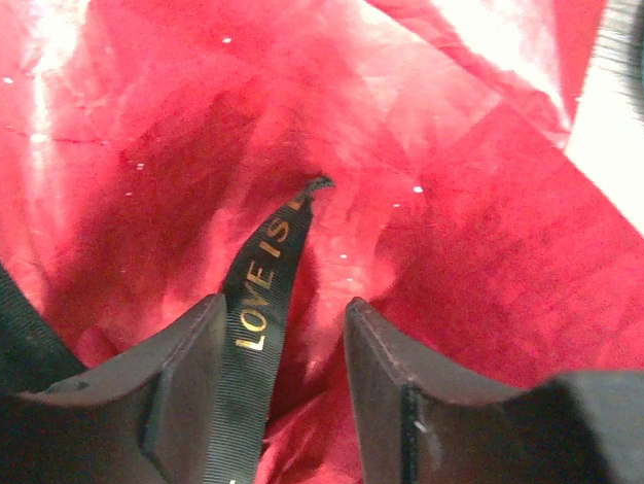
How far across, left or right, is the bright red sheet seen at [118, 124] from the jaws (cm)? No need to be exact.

4 centimetres to the left.

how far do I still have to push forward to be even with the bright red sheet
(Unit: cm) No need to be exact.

Around 1 centimetre.

